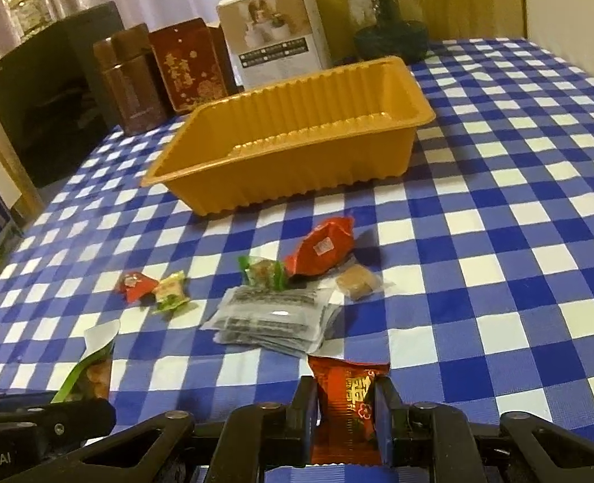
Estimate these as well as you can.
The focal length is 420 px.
is the red wrapped candy at (346, 404) behind the point at (464, 330) depth-wise
True or false?
=> False
How far off is the point at (146, 349) from whoever took this picture?
=> Maybe 30.3 cm.
Please report the distance between the lens and the point at (321, 100).
=> 51.8 cm or so.
What's the range from the camera to the point at (570, 163)?
=> 33.9 cm from the camera.
